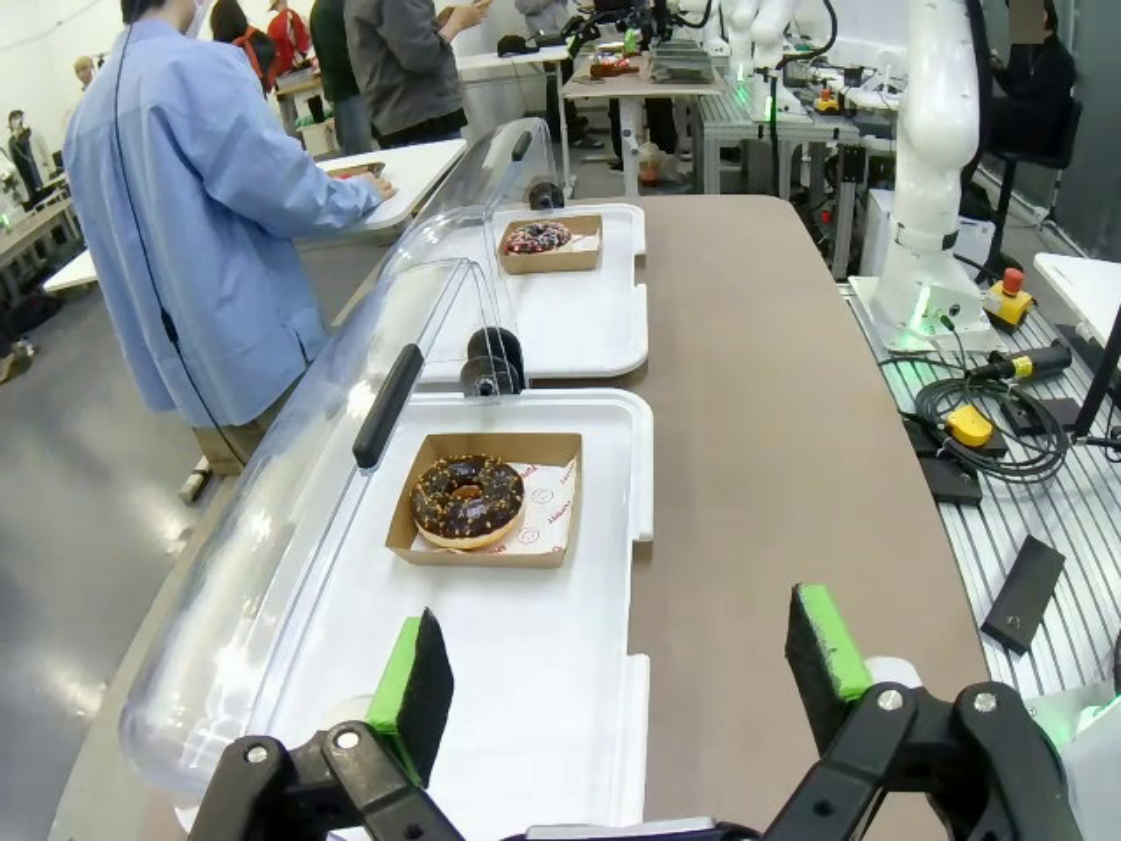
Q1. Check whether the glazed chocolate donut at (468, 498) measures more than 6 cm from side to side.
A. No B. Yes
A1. B.

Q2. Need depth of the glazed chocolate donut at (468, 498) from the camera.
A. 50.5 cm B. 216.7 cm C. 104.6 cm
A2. A.

